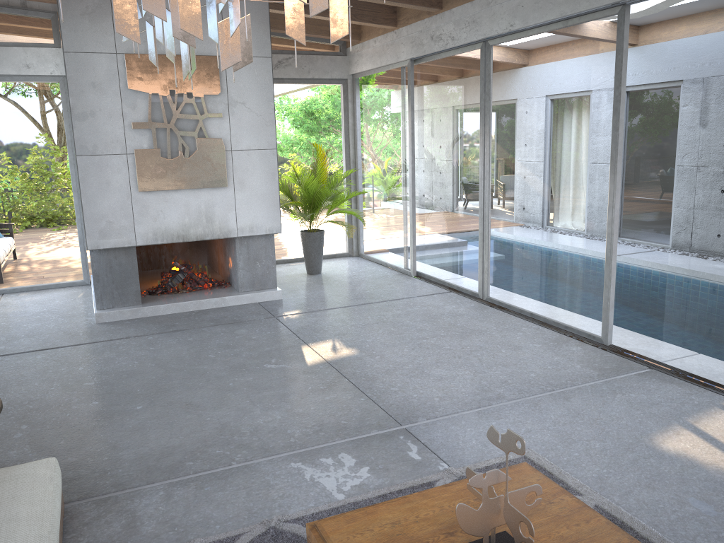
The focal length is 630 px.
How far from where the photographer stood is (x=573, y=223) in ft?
18.2

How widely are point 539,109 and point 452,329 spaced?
219 cm

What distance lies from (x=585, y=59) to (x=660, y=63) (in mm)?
5050

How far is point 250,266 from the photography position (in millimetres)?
7192

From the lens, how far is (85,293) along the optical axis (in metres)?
7.89

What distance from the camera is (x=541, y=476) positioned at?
8.78 feet

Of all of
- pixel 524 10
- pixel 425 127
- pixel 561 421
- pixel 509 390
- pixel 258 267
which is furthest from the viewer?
pixel 425 127

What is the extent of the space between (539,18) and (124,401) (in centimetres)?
462

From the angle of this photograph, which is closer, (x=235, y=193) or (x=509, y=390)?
(x=509, y=390)

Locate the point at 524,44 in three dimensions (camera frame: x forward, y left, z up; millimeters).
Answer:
(5882, -1529, 2133)

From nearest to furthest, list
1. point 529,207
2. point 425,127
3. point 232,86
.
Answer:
point 529,207 < point 232,86 < point 425,127

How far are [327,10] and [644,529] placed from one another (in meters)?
6.43

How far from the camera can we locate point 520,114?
6058 mm

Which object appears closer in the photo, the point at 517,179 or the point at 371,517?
the point at 371,517

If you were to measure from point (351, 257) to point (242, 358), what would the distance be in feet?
15.4

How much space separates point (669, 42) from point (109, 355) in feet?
28.5

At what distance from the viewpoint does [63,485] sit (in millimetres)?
3386

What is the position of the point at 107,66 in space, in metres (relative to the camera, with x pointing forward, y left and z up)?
(6.12, 2.48, 2.00)

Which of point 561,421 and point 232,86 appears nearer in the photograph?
point 561,421

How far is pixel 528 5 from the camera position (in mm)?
5571

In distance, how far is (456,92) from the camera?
7018 millimetres

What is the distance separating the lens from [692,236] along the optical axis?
30.1 feet

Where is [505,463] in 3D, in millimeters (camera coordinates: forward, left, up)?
(3457, -789, -1058)
